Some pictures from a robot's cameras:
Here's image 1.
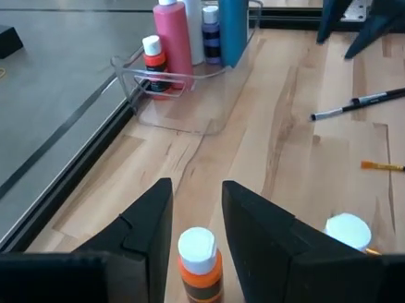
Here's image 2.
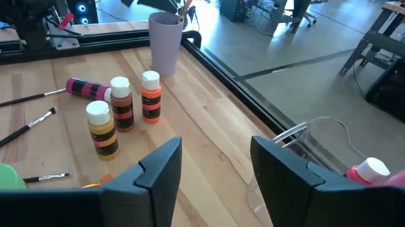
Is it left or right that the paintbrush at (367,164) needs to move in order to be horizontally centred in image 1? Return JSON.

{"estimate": "left"}

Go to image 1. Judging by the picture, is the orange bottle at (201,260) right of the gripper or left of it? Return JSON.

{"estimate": "right"}

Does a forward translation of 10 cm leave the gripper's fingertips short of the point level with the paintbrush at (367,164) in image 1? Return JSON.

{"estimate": true}

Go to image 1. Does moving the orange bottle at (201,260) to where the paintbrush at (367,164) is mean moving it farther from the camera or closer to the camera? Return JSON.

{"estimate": "farther"}

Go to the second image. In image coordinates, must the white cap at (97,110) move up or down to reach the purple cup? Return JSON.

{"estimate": "up"}

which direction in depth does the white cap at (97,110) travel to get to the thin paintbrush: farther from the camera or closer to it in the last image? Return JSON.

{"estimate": "farther"}

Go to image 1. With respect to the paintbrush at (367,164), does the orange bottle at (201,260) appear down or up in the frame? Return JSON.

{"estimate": "down"}

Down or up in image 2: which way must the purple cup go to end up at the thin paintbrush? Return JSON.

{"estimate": "down"}

